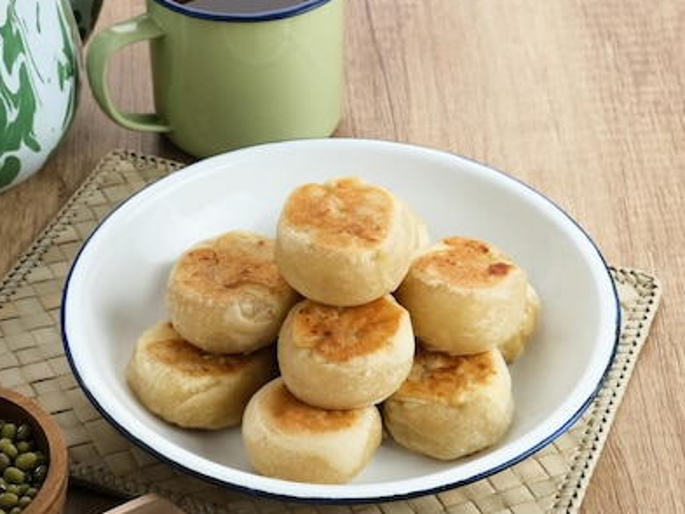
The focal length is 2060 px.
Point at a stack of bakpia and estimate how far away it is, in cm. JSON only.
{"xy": [340, 337], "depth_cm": 68.9}
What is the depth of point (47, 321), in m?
0.784
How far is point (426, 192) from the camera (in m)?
0.805
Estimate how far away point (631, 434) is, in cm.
75.3
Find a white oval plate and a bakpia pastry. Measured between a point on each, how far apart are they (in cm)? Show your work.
White oval plate: pixel (255, 206), depth ≈ 80.6 cm
Bakpia pastry: pixel (345, 241), depth ≈ 69.0 cm
Difference across the image ≈ 4.1 cm
Depth difference = 80.6 − 69.0 = 11.6 cm
Straight-line distance = √(difference across the image² + depth difference²) = √(4.1² + 11.6²) = 12.3 cm
